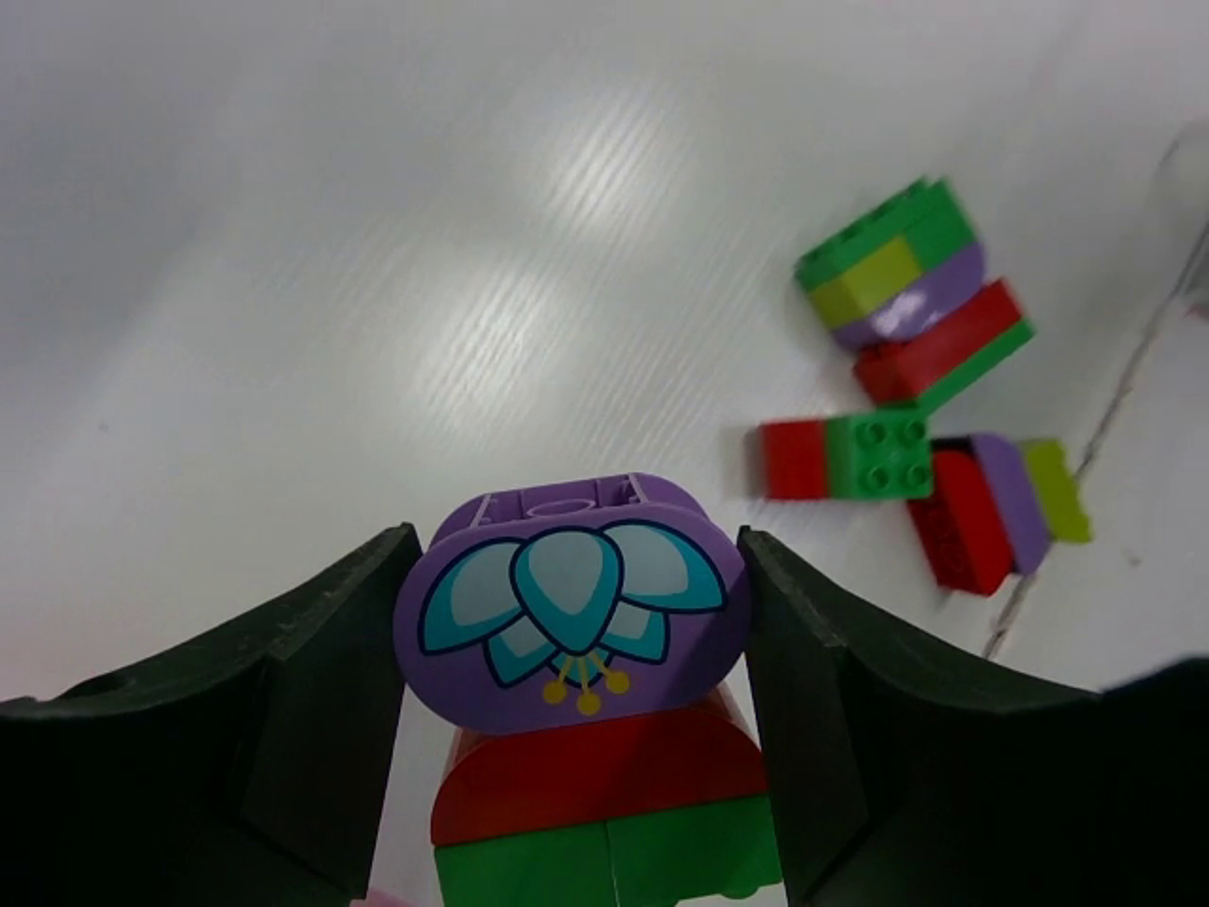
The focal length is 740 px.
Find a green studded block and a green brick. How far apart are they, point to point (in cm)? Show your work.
Green studded block: pixel (556, 868), depth: about 13.1 cm
Green brick: pixel (879, 452), depth: about 26.1 cm
Offset across the image: about 12.8 cm
Depth offset = 26.1 - 13.1 = 13.0 cm
Total distance = sqrt(offset across the image^2 + depth offset^2) = sqrt(12.8^2 + 13.0^2) = 18.2 cm
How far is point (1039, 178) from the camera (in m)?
0.344
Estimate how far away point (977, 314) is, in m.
0.300
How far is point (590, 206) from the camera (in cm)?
30.0
